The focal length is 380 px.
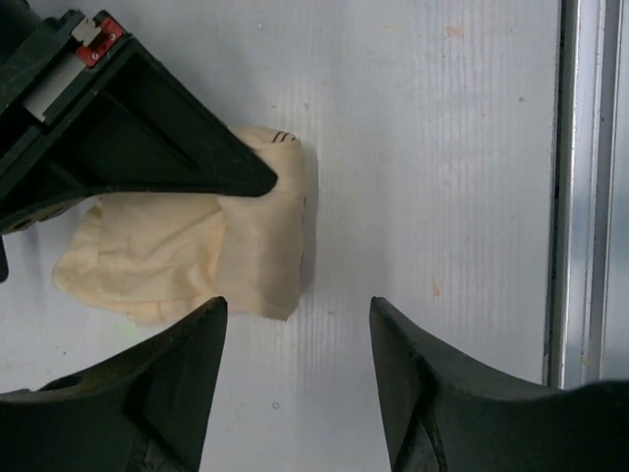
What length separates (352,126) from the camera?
0.20m

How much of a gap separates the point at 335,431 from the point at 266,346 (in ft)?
0.21

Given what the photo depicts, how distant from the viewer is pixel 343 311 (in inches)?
8.43

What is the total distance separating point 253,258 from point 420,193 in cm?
9.2

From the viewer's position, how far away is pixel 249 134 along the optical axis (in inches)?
7.55

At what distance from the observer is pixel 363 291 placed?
21.1 cm

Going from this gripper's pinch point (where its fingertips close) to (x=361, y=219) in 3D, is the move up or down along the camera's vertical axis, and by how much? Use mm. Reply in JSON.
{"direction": "up", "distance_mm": 35}

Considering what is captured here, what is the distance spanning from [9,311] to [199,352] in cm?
22.2

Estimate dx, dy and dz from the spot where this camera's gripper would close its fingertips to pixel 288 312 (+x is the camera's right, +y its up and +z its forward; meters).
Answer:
(-0.008, -0.013, 0.046)

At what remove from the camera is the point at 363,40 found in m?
0.20

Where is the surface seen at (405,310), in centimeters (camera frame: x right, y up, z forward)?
(4.6, -3.9, 20.9)

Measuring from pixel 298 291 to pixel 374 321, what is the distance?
71mm

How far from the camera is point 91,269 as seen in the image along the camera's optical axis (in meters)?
0.22

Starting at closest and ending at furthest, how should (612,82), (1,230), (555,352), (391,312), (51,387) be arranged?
(51,387), (391,312), (1,230), (612,82), (555,352)

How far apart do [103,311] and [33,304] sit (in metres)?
0.05

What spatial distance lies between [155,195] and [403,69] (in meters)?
0.15

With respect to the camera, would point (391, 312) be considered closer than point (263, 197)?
Yes

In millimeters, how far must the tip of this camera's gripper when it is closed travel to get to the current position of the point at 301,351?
83

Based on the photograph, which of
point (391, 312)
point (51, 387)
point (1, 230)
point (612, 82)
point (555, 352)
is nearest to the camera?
point (51, 387)

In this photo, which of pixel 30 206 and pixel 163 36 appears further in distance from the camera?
pixel 163 36

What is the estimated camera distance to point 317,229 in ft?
0.69

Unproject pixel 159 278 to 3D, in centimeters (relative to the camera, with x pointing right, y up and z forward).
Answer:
(-8.8, -2.1, 20.7)

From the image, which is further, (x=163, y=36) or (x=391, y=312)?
(x=163, y=36)

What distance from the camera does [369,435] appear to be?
0.723 feet

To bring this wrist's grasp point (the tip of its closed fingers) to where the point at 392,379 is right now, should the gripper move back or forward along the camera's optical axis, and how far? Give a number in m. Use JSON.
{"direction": "back", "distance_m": 0.042}

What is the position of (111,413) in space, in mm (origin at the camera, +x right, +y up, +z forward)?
(-35, -29, 63)

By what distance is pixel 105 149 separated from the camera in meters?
0.16
